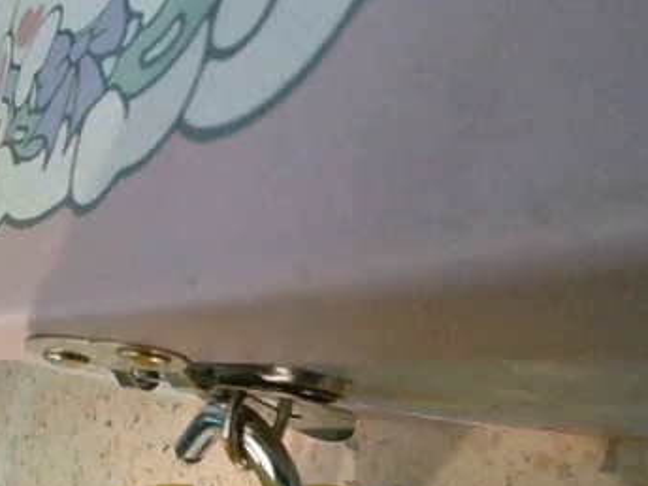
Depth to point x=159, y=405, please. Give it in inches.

~6.9 inches

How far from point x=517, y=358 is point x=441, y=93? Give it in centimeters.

~1.8 centimeters

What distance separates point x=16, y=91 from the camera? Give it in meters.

~0.082 meters

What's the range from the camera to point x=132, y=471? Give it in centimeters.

~17.5 centimeters

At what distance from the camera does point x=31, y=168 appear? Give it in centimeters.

~6.9 centimeters

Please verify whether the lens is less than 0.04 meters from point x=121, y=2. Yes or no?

No

